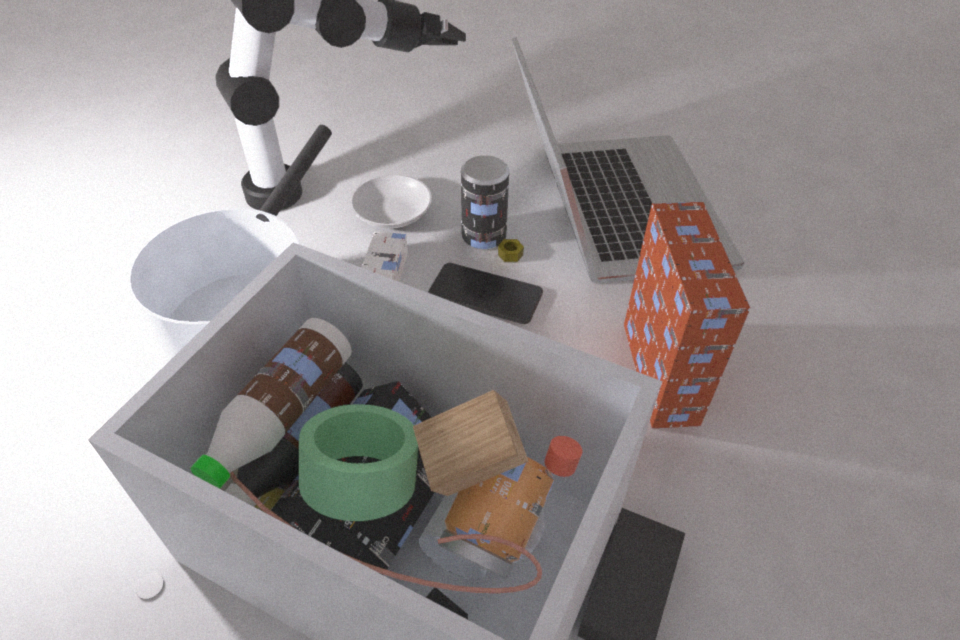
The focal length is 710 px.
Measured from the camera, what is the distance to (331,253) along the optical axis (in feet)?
3.340

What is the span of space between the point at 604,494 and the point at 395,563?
0.281 metres

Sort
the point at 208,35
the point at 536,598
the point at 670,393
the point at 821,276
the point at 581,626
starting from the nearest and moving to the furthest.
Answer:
the point at 581,626 < the point at 536,598 < the point at 670,393 < the point at 821,276 < the point at 208,35

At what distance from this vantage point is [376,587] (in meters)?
0.472

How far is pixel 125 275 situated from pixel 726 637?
871 millimetres

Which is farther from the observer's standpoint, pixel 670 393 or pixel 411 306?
pixel 670 393

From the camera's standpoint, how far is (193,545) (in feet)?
2.052

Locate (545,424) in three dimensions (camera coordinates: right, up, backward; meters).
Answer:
(0.064, -0.102, -0.688)

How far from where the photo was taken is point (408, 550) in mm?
715

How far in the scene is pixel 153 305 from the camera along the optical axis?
0.882 metres

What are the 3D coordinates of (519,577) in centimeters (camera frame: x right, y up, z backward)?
(3.9, -25.4, -69.7)

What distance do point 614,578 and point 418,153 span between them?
0.774 m

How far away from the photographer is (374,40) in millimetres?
1009

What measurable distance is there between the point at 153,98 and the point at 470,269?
0.744 m

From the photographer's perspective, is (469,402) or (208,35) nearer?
(469,402)

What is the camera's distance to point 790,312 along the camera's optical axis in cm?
94.6

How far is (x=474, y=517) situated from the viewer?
59.0cm

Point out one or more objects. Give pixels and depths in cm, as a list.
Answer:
- can (484, 201): 95.6 cm
- laptop (617, 191): 110.0 cm
